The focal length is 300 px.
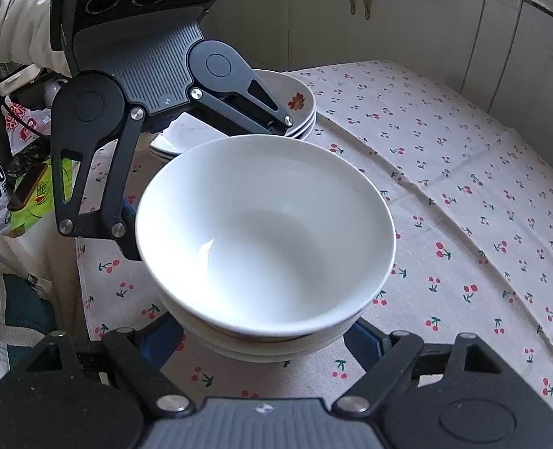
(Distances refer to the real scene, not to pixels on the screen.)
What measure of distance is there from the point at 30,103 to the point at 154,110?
5.263ft

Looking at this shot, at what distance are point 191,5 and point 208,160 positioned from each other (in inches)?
4.02

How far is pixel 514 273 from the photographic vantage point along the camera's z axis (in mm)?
210

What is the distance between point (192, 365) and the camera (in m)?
0.17

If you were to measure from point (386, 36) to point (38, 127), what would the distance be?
56.02 inches

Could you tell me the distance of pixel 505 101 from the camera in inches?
19.71

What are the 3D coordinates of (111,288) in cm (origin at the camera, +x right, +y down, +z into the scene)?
(-12.3, 4.7, 20.2)

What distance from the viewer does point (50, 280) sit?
30.8cm

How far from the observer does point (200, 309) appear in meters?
0.09

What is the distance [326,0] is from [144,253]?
3.483 ft

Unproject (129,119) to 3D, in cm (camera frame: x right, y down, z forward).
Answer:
(-7.8, -5.7, 14.4)

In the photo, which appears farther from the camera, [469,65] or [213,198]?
[469,65]

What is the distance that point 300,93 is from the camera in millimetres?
312

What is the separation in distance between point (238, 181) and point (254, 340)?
82 mm

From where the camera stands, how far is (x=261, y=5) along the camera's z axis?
110.4 centimetres

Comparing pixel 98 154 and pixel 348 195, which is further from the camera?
pixel 98 154

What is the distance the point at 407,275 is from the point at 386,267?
0.12 m

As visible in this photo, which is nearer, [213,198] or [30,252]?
[213,198]

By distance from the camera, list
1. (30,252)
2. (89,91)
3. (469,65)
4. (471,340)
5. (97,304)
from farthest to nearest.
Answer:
(469,65) → (30,252) → (97,304) → (89,91) → (471,340)

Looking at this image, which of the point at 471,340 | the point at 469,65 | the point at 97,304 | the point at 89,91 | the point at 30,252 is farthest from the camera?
the point at 469,65

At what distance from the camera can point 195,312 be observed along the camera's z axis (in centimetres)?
8.8

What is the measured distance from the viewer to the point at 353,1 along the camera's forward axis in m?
0.72

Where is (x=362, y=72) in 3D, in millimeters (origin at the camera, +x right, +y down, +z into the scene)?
(147, -259, 460)
